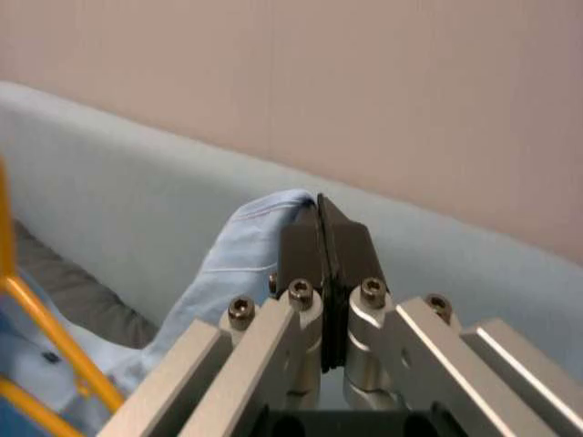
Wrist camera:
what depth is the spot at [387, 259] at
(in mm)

490 millimetres or so.

